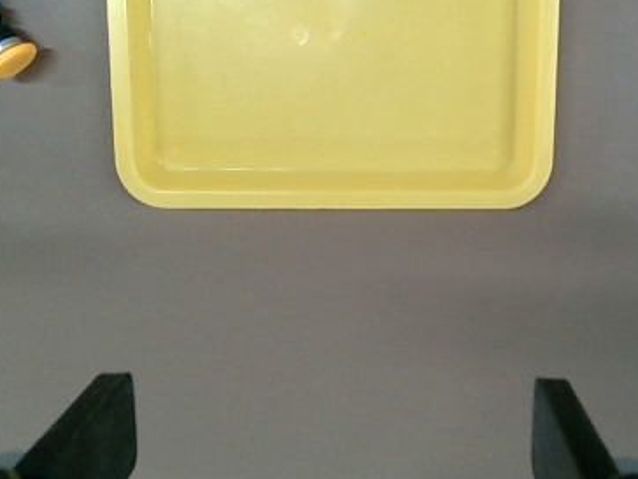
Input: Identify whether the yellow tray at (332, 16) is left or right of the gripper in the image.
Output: left
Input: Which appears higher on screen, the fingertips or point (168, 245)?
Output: point (168, 245)
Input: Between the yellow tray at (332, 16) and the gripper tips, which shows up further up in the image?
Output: the yellow tray at (332, 16)
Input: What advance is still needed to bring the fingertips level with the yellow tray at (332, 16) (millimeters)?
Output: 381
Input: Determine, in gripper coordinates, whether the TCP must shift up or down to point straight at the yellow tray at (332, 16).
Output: up
